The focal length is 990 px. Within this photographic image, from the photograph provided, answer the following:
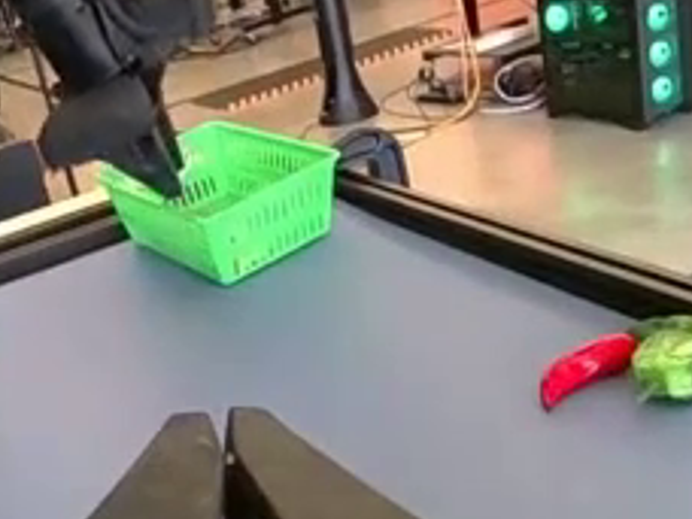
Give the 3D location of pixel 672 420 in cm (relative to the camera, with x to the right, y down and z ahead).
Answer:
(12.7, 6.5, 43.3)

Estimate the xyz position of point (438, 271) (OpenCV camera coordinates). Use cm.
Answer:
(5.1, 0.8, 61.9)

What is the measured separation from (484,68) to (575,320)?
3.249 meters

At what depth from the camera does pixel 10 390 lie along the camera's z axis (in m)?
0.581

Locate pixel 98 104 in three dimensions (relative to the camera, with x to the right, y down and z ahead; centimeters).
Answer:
(-14.3, -9.1, 55.9)

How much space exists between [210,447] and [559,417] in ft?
1.227

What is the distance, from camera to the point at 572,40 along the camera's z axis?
332.8 cm

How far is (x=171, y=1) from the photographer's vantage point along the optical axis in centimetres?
58.0

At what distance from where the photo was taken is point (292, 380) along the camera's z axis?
1.713ft

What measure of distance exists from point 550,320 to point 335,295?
5.29 inches

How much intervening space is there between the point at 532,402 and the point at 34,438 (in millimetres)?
258

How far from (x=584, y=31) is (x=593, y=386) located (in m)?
2.975

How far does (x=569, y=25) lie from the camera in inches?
130.98

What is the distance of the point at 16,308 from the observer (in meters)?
0.705

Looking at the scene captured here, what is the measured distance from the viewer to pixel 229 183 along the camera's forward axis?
31.52 inches

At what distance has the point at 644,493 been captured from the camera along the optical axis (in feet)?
1.270

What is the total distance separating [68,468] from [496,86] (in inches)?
131.46

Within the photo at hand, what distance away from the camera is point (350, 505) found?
3.20 inches
